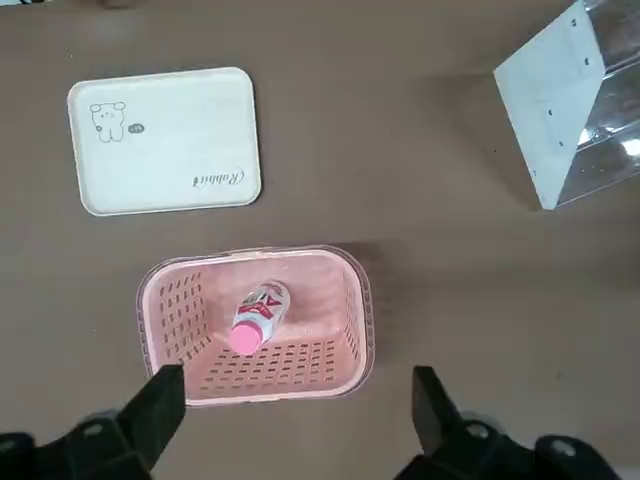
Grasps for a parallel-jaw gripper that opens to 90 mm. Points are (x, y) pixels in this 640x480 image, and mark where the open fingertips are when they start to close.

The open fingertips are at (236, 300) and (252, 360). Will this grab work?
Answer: Yes

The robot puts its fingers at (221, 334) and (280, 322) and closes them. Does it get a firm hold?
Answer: Yes

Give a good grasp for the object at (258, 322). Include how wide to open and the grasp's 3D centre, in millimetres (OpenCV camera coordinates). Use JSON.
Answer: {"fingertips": [[244, 296], [263, 359]], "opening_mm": 83, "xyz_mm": [-84, 104, 485]}

